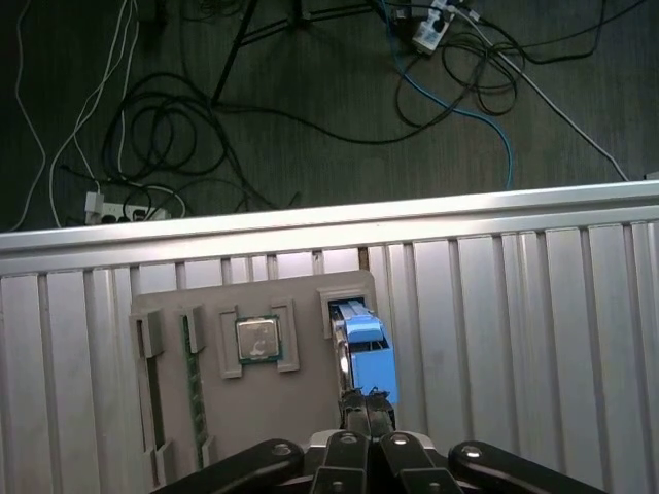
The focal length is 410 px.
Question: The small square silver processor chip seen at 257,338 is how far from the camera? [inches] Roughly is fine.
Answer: Maybe 13 in.

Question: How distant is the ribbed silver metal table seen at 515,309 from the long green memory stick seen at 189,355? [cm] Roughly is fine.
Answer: That's roughly 28 cm.

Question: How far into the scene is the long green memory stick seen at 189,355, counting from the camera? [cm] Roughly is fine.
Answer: Its depth is about 32 cm.

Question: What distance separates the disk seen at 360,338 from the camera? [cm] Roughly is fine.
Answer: Estimated at 19 cm.

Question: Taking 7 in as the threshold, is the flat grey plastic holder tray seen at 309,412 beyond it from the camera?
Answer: Yes.

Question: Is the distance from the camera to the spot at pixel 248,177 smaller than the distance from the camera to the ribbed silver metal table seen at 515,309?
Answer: No.

